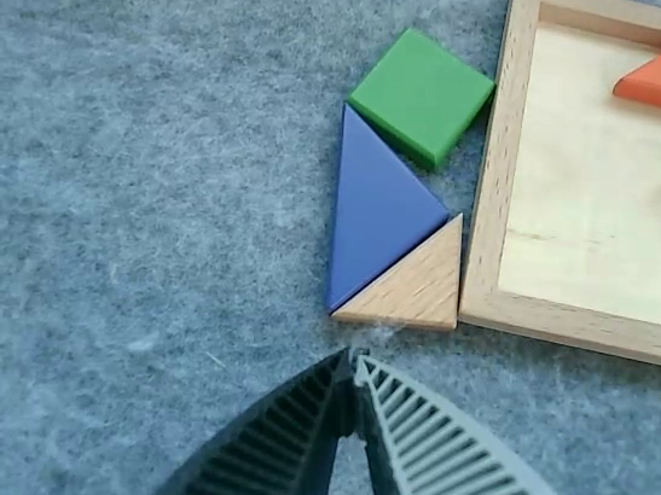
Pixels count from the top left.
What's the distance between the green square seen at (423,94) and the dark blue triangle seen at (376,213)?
Roughly 3.9 centimeters.

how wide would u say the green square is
Around 3.2 centimeters across.

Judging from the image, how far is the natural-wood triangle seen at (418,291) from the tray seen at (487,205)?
Looks like 3.4 centimeters.

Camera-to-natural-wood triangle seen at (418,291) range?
That's 14.6 centimeters.

